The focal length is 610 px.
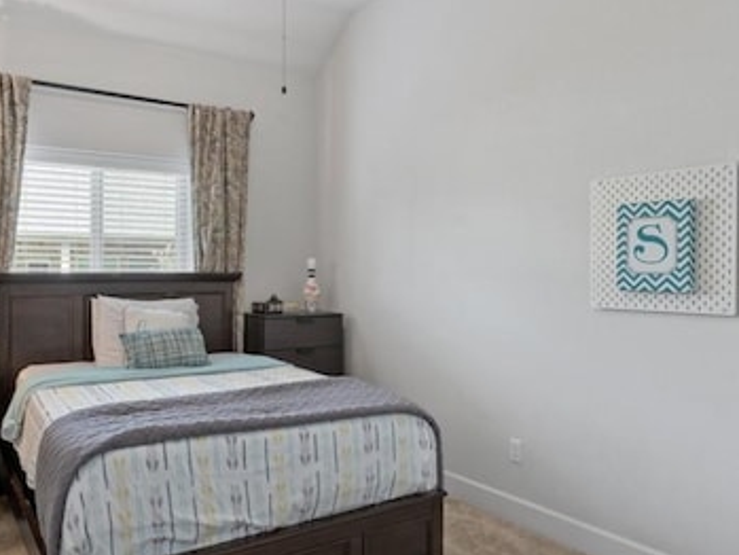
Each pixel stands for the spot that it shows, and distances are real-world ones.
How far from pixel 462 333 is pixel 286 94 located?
93.2 inches

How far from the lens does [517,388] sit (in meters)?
3.31

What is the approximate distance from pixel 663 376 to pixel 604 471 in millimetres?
541

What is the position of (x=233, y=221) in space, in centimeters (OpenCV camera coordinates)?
(-99, -41, 430)

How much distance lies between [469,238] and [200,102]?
7.12ft

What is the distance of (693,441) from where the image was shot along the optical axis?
2652 millimetres

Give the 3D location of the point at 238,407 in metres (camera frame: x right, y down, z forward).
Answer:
(-0.53, 0.52, 2.37)

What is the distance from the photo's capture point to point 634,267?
2781 mm

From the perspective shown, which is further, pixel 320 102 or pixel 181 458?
pixel 320 102

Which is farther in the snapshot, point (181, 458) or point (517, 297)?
point (517, 297)

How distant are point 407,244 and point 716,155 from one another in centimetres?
183

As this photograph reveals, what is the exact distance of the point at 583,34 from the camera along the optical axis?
9.86 feet

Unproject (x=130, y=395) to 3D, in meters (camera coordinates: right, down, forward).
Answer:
(-1.06, 0.52, 2.57)

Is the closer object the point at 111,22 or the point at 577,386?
the point at 577,386

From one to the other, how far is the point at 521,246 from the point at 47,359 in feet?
9.27

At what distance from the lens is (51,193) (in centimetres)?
368

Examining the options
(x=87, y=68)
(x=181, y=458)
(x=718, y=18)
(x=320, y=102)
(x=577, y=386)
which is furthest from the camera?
(x=320, y=102)

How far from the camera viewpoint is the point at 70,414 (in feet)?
7.29

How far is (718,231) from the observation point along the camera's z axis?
2.54m

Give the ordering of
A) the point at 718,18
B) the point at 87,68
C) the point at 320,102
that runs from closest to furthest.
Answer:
the point at 718,18 < the point at 87,68 < the point at 320,102

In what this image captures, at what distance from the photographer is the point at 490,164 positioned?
346cm

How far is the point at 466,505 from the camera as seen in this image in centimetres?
354

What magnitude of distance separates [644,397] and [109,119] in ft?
11.4
